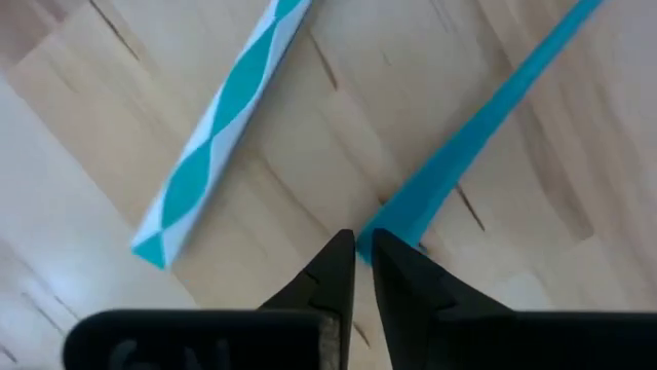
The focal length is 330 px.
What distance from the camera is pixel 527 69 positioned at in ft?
0.268

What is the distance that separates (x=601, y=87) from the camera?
82 millimetres

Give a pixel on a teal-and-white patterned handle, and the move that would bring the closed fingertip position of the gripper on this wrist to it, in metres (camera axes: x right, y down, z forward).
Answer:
(220,134), offset (-0.039, -0.031, -0.025)

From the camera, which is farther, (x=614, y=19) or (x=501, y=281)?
(x=501, y=281)

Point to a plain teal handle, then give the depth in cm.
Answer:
(482,134), 8.7 cm

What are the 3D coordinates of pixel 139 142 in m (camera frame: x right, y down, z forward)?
(-0.054, -0.012, 0.092)

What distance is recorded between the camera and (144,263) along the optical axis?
0.343 feet

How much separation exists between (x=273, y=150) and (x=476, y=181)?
0.185ft

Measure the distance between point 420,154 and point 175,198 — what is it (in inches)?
2.65

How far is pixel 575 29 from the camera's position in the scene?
7.8 cm

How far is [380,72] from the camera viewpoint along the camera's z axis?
83mm

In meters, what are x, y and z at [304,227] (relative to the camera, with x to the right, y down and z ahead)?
(-0.009, 0.012, 0.098)

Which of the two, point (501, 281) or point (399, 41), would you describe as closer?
point (399, 41)

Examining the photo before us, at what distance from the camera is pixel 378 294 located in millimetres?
98

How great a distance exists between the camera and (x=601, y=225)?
0.094 m

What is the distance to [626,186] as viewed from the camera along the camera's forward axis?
0.090 meters

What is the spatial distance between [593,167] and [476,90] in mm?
39

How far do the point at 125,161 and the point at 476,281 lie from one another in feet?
0.359
